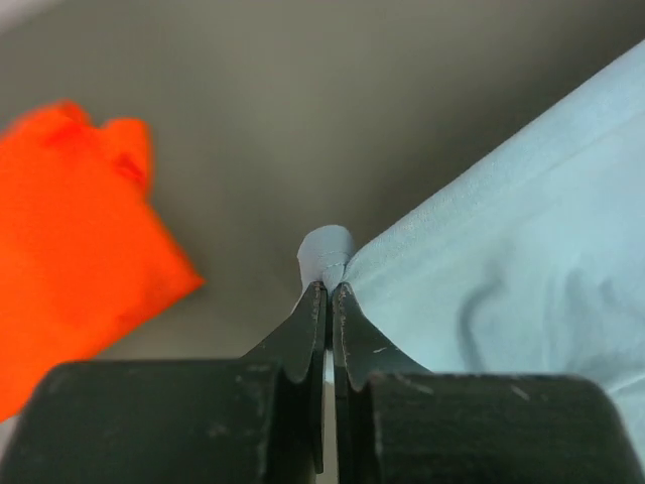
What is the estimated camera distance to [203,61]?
1.197 feet

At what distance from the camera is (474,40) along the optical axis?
36.6 centimetres

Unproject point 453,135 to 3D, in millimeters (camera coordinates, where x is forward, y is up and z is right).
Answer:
(357, 97, 114)

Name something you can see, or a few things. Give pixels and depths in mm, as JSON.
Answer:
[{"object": "orange-red t-shirt", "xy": [71, 232], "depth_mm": 315}]

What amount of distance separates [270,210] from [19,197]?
7.98 inches

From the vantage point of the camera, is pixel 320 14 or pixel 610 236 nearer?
pixel 610 236

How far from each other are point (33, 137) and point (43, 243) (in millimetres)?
87

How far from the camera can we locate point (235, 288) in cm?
34.7

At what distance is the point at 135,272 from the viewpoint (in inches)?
12.33

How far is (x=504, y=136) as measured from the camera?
35.8cm

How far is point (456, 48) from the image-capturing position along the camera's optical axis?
365mm

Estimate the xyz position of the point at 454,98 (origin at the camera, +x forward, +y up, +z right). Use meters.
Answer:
(0.360, 0.133, 0.116)

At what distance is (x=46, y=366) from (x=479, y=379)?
1.269 ft

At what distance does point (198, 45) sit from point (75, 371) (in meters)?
0.398

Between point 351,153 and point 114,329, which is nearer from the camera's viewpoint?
point 114,329

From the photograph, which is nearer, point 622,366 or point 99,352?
point 622,366

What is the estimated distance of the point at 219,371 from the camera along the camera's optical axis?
0.034 meters

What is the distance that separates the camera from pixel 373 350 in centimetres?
8.3
